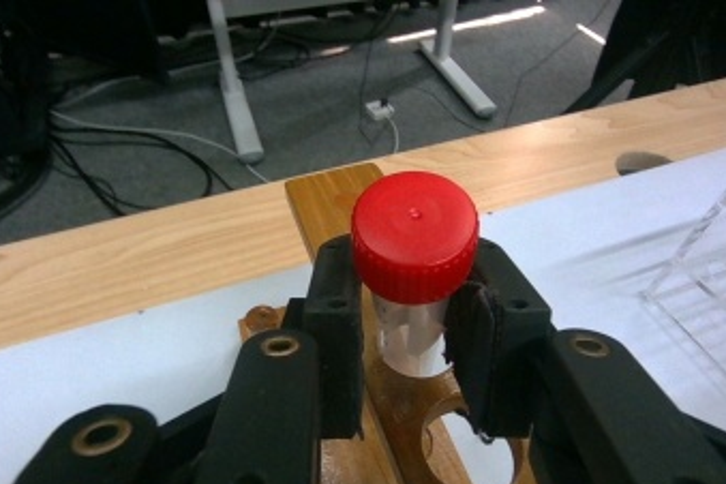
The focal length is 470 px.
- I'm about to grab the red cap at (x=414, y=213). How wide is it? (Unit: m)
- Close to 0.019 m.
